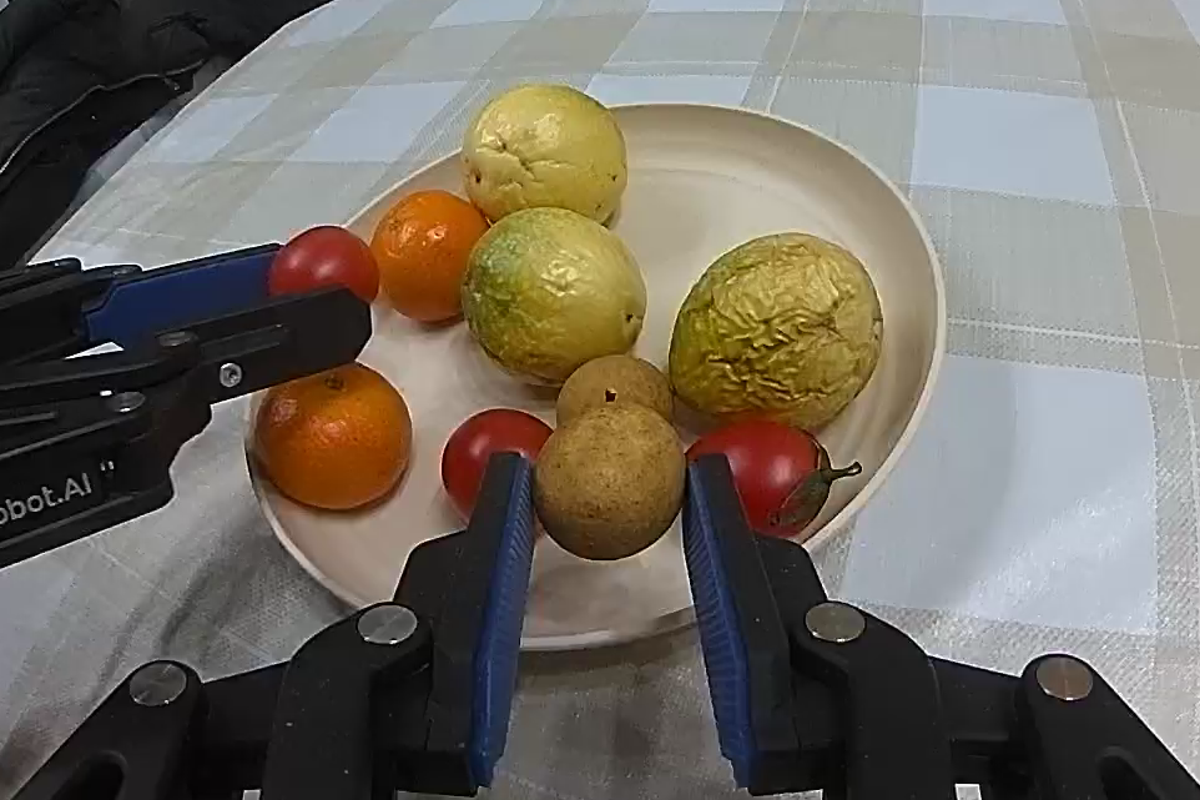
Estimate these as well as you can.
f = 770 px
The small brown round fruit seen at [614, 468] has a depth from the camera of 11 cm.
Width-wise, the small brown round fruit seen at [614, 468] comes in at 2 cm.
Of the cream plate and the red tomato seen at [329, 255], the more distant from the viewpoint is the cream plate.
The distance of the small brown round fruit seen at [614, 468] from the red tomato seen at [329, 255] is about 10 cm.
